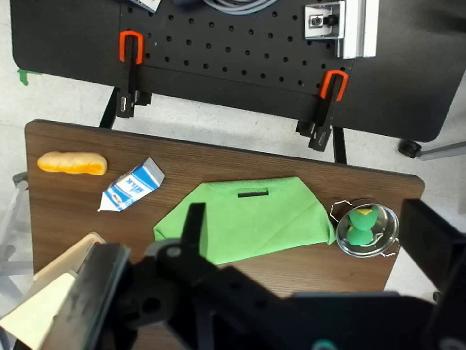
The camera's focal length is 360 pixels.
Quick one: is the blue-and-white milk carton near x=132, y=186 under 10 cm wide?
Yes
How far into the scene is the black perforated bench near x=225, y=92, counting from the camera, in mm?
Somewhere near 497 mm.
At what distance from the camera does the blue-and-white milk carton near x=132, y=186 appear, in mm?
It's roughly 522 mm from the lens.
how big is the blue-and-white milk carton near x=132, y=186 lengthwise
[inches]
Somewhere around 4.5 in.
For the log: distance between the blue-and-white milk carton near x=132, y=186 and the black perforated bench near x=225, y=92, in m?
It comes to 0.192 m.
